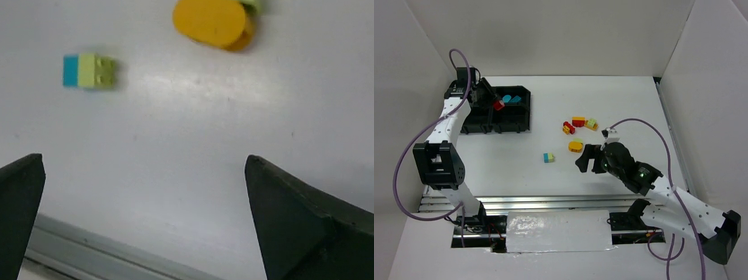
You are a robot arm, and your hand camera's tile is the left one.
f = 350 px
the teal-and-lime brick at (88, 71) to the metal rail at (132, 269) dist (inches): 7.9
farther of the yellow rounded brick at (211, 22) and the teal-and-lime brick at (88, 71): teal-and-lime brick
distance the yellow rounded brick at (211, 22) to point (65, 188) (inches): 9.3
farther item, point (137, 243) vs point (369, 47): point (137, 243)
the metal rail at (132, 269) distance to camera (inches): 14.0
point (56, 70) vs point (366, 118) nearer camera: point (366, 118)
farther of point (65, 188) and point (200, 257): point (65, 188)
